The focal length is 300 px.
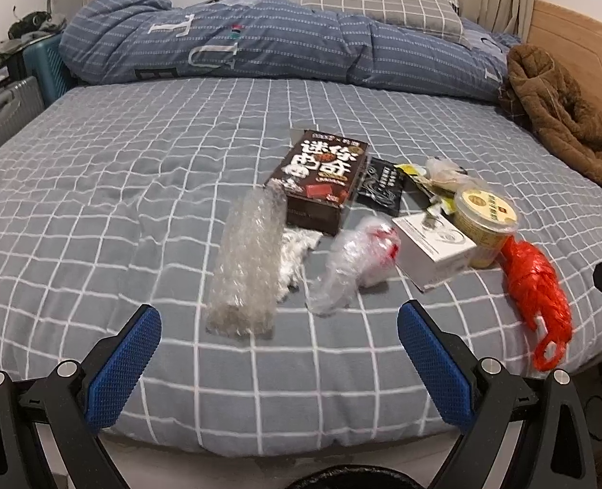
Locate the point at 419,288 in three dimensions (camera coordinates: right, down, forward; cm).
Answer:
(11.6, 4.4, 27.0)

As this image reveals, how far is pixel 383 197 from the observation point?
370 mm

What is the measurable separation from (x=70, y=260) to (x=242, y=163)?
10.55 inches

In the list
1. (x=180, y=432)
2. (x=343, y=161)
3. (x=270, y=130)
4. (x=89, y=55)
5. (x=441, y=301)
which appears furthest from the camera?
(x=89, y=55)

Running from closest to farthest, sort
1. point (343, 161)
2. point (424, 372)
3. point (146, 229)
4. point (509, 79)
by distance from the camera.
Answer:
1. point (424, 372)
2. point (146, 229)
3. point (343, 161)
4. point (509, 79)

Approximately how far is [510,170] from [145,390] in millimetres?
689

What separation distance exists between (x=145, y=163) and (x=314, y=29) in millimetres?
618

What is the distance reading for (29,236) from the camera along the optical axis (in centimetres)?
26.1

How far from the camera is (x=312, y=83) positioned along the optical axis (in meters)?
0.757

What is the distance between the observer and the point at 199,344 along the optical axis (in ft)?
0.715

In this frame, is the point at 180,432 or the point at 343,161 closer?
the point at 180,432

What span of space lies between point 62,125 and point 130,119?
8.92 inches

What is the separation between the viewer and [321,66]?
73.4cm

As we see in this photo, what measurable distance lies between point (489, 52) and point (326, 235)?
109.7cm

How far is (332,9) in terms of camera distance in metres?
0.758

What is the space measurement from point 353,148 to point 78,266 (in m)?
0.366

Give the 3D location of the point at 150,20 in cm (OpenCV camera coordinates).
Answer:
(-48.1, -73.3, 66.3)

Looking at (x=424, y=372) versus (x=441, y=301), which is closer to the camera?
(x=424, y=372)

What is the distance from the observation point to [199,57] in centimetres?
70.2

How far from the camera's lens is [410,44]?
0.701 meters

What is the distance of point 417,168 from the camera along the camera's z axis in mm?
417

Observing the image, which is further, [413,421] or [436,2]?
[436,2]

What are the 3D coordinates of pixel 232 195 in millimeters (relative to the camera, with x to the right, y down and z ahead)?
(-85, -61, 355)
